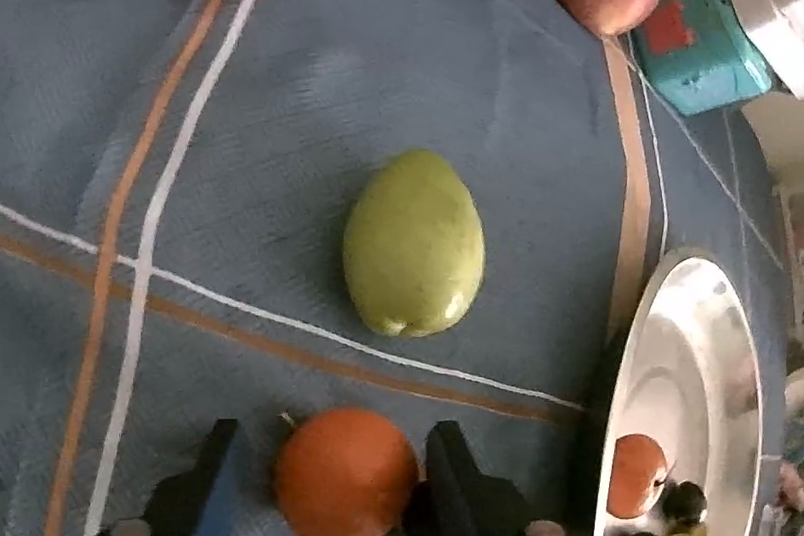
What width must the gripper clear to close on the green mango seen at (414,231) in millimeters? Return JSON.
Answer:
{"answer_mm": 37}
